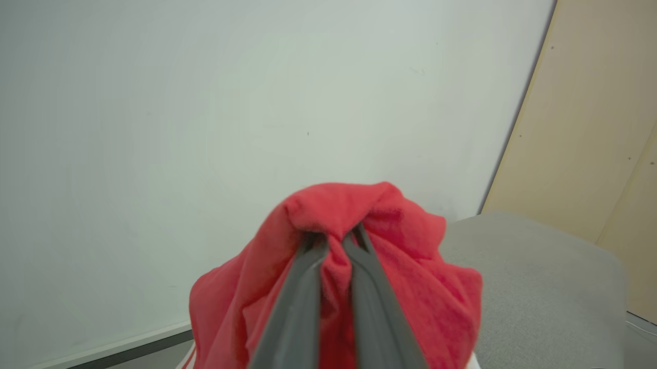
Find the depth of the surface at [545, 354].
The camera is separated from the surface at [545, 354] by 0.41 metres.
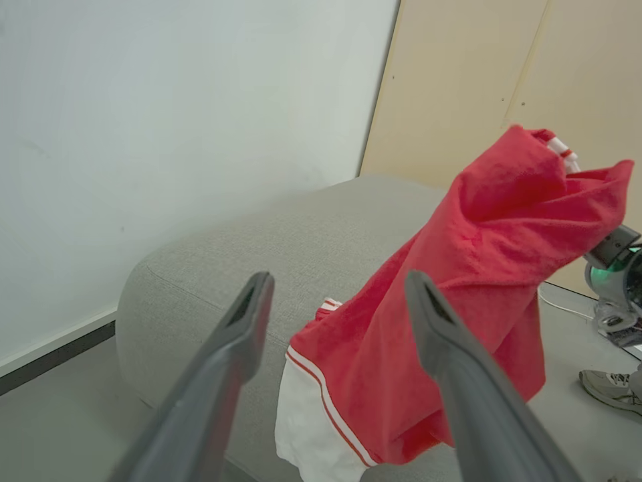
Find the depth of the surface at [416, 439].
The camera is separated from the surface at [416, 439] by 0.24 metres.
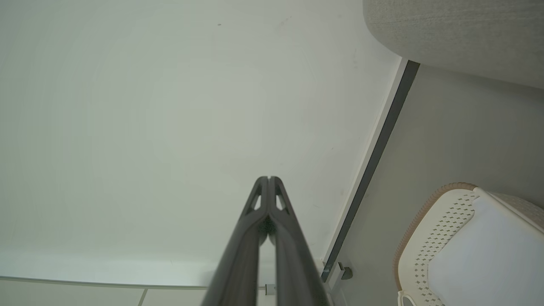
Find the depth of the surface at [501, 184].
The camera is separated from the surface at [501, 184] by 0.39 metres.
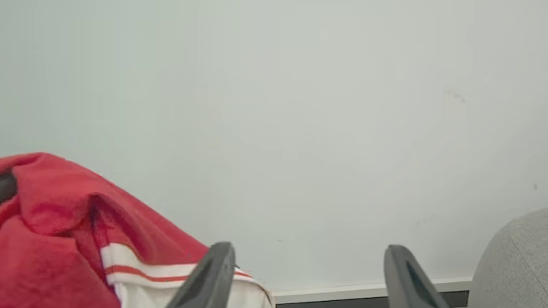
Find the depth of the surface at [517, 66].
The camera is separated from the surface at [517, 66] by 0.58 metres.
